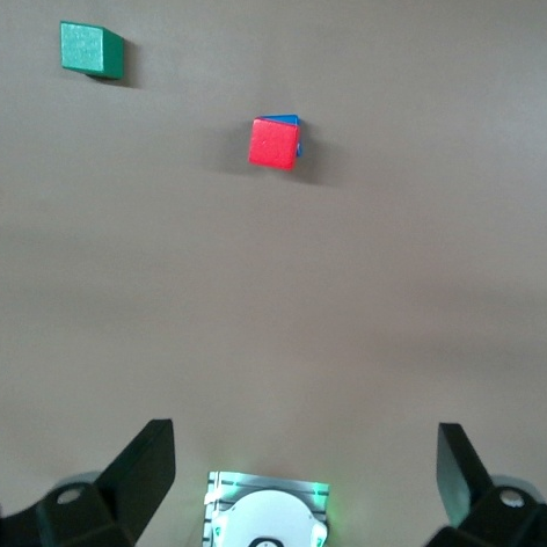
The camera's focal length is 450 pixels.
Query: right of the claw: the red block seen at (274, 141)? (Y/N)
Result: N
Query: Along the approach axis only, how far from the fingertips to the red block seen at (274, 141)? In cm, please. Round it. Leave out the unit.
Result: 36
